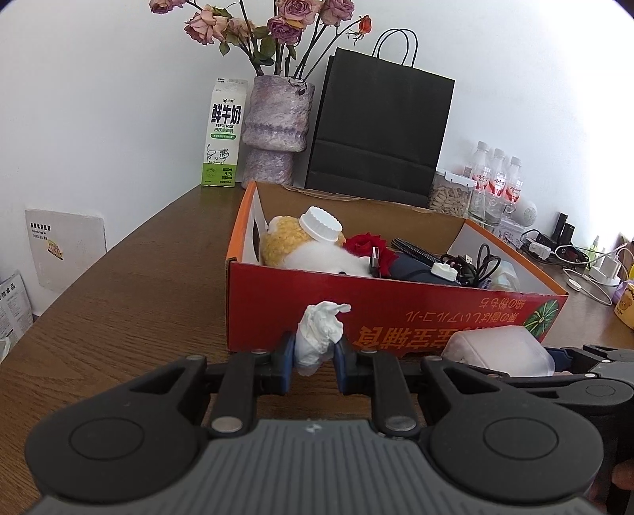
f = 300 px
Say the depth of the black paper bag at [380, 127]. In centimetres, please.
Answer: Its depth is about 52.8 cm.
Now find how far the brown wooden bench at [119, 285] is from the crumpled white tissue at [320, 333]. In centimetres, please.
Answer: About 21.2 cm apart.
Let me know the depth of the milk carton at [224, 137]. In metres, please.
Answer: Somewhere near 0.541 m.
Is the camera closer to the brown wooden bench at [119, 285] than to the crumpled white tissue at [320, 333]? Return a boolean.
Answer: false
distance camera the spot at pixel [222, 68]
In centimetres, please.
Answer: I'd estimate 55.1 cm.
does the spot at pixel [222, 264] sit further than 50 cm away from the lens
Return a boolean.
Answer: false
